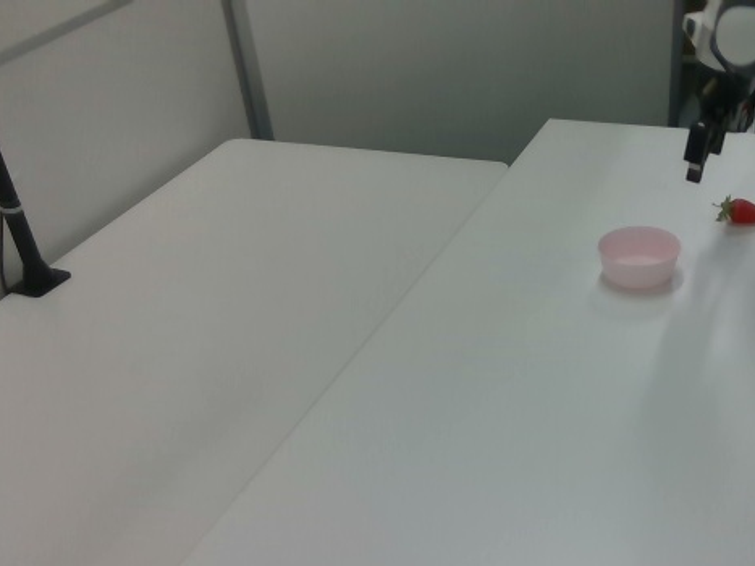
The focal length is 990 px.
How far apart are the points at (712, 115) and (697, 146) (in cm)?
4.5
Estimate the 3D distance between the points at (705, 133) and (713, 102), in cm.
4.3
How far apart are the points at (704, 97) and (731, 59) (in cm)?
17.8
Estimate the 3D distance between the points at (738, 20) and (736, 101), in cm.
21.0
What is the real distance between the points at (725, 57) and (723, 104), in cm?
17.0
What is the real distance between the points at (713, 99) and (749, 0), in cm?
21.5
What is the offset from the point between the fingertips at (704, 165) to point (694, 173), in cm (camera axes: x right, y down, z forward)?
-2.4, 2.2, -4.6
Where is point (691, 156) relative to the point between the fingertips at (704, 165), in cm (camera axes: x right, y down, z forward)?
-3.5, 0.4, -7.8
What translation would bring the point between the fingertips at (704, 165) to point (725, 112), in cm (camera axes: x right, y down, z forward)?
1.5, -6.0, -6.6
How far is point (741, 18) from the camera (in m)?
1.13
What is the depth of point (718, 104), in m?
1.33
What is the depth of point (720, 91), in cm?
132.2
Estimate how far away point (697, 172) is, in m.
1.40
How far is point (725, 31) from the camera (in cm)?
114.9
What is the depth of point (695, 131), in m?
1.34
